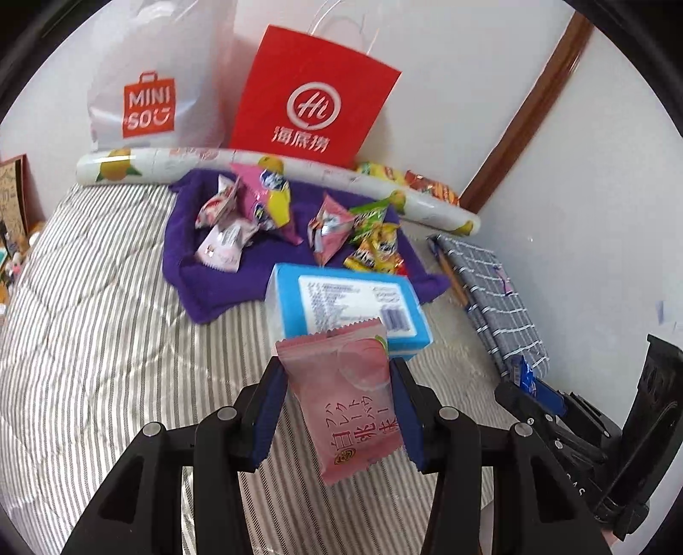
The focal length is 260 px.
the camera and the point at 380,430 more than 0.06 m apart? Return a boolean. True
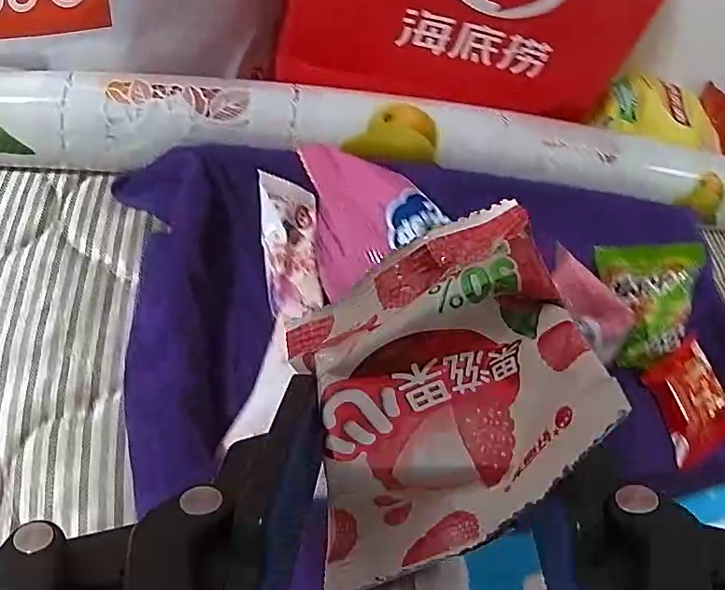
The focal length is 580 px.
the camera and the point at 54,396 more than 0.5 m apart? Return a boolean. False
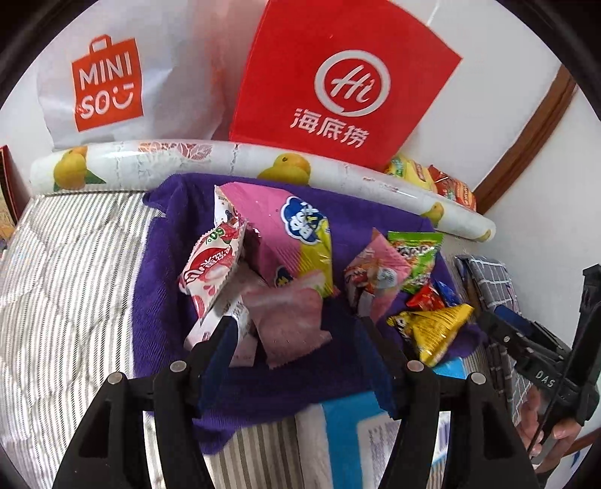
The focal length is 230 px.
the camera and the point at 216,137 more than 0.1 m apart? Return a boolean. True
